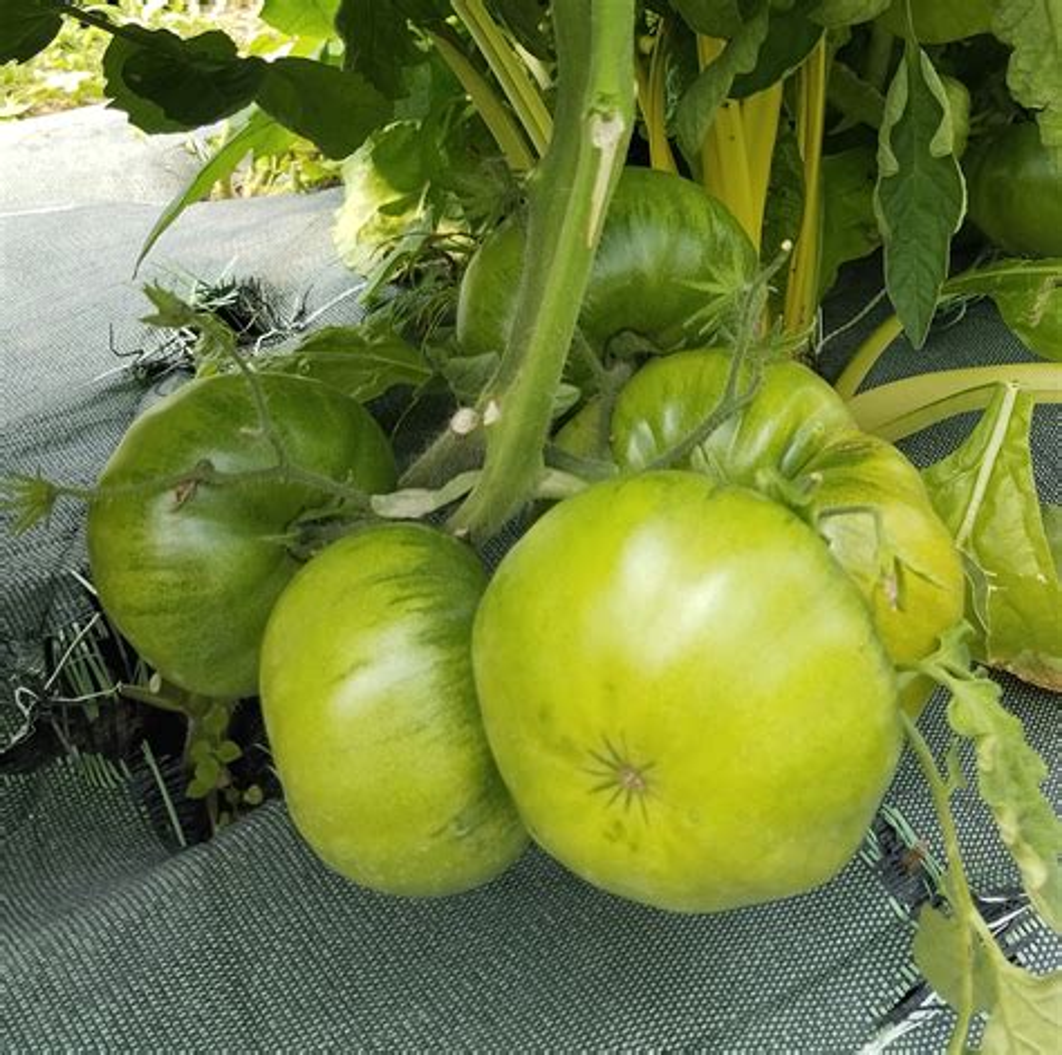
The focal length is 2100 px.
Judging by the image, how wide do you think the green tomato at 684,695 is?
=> 10.0cm
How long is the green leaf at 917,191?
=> 9.3cm
